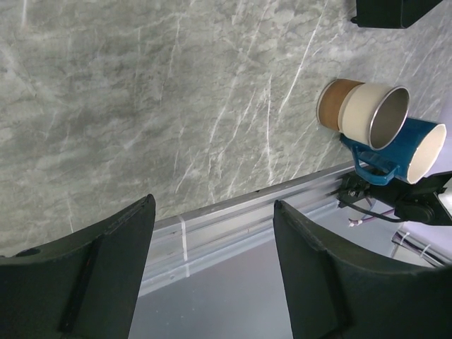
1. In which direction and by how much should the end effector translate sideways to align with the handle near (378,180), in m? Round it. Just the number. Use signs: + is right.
0.20
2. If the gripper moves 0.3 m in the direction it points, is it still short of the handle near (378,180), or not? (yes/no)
no
